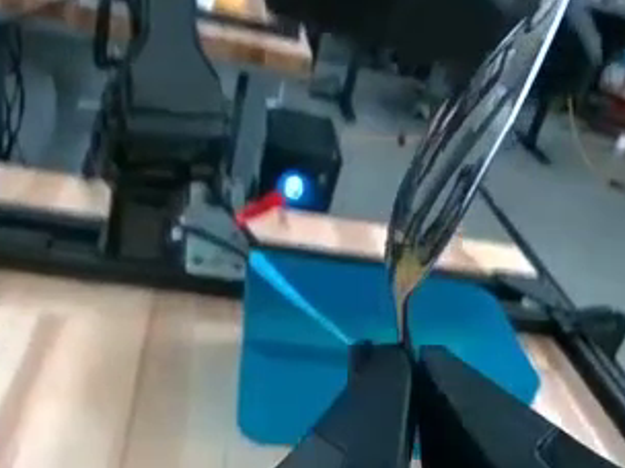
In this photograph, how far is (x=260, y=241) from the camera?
59.7 cm

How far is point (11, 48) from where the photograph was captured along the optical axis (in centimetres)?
151.7

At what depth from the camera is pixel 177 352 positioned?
0.466m

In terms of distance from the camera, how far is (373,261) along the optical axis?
2.151 ft

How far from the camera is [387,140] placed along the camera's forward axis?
160.37 inches

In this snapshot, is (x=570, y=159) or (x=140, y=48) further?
(x=570, y=159)

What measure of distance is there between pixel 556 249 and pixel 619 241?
0.549m

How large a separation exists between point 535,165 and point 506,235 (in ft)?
4.657

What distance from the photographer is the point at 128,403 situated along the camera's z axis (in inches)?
16.13

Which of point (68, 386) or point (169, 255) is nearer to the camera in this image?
point (68, 386)

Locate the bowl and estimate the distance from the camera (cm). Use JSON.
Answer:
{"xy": [297, 370], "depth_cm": 37.6}

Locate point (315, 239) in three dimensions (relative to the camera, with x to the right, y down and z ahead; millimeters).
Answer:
(5, 6, 669)

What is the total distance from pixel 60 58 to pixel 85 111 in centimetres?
13.4

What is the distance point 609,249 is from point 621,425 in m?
3.033

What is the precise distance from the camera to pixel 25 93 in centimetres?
160.8

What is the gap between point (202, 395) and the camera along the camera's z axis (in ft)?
1.415

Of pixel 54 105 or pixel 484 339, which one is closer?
pixel 484 339

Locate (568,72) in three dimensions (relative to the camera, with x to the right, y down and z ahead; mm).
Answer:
(57, -36, 146)
